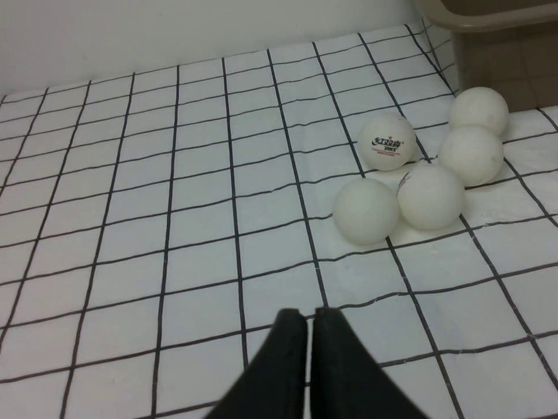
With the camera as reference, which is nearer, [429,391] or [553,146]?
[429,391]

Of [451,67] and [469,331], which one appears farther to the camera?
[451,67]

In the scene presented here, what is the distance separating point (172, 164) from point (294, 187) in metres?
0.110

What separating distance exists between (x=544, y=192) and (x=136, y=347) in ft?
0.854

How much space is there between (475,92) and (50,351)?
1.021 feet

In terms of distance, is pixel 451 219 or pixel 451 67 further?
pixel 451 67

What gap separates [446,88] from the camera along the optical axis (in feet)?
1.448

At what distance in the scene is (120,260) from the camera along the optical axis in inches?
13.14

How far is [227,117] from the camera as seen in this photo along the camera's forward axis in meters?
0.457

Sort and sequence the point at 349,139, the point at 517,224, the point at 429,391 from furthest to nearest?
the point at 349,139 → the point at 517,224 → the point at 429,391

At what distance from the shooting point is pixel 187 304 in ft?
0.964

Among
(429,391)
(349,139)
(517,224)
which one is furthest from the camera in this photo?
(349,139)

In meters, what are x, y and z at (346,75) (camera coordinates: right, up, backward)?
(0.062, 0.123, -0.482)

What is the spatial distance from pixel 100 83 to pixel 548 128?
1.380 ft

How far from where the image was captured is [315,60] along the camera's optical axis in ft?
1.699

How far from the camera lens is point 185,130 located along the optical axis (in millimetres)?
452

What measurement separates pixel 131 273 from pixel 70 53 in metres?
0.339

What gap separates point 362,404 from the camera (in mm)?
77

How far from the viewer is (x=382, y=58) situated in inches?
19.68

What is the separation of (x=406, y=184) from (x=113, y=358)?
0.191m

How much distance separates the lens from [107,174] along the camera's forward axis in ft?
1.375

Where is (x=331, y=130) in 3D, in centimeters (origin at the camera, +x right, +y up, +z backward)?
(4.1, 6.2, -40.8)

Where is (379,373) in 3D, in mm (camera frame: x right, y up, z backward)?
(17, -27, -86)
